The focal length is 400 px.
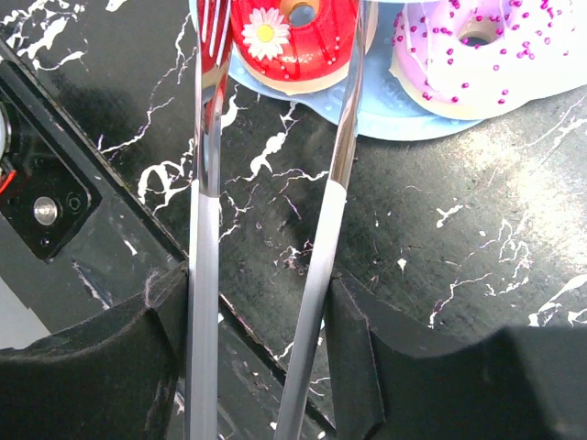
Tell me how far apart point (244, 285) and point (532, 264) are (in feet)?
0.515

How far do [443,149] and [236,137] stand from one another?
115 mm

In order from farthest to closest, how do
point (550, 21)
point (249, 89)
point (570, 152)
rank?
point (249, 89) > point (570, 152) > point (550, 21)

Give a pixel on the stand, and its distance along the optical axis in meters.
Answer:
(404, 118), 0.209 meters

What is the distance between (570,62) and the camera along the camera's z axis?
0.170 m

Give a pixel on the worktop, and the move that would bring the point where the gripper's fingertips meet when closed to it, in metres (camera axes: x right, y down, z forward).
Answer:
(487, 229), offset (0.112, -0.014, 0.057)

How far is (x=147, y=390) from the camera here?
0.082 metres

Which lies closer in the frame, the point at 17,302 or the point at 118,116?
the point at 118,116

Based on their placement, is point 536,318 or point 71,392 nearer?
point 71,392

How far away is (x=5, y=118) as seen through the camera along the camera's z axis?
26.2cm

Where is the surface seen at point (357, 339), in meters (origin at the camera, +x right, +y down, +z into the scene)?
(0.013, 0.024, 0.080)

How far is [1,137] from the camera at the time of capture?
0.851 ft

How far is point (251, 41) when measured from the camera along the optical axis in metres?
0.171

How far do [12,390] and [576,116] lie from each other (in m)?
0.231

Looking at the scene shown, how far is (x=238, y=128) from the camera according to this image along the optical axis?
0.234 metres

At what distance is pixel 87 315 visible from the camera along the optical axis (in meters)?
0.277

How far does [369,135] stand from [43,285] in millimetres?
254

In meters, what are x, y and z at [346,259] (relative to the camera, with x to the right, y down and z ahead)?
(0.030, 0.023, 0.226)

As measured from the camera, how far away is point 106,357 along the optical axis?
6.3 cm
